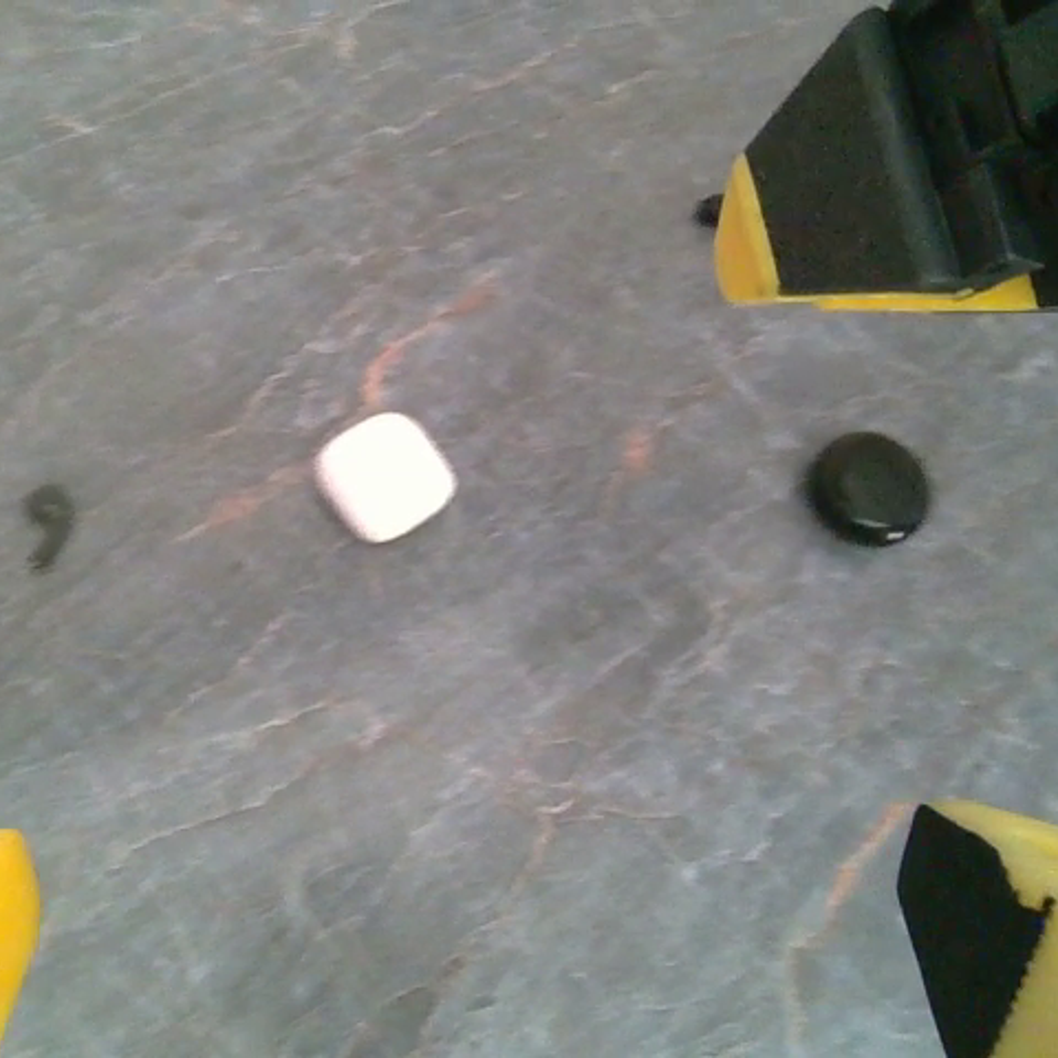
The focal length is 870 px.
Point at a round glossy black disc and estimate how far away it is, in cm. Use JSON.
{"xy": [867, 486], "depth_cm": 34.7}
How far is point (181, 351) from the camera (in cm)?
35.8
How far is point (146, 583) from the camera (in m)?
0.319
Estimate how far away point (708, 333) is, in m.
0.390
